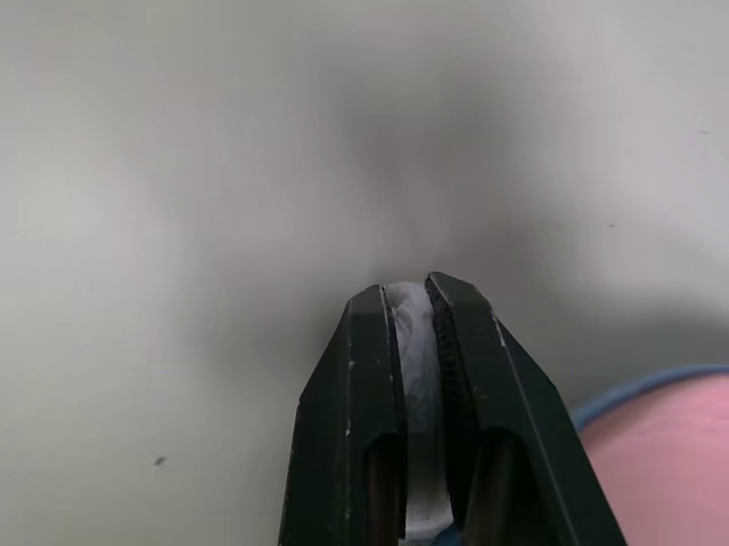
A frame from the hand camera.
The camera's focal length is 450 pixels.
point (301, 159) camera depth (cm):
10.9
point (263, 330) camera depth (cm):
10.5
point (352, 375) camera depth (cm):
6.2
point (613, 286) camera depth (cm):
13.2
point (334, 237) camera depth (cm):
11.0
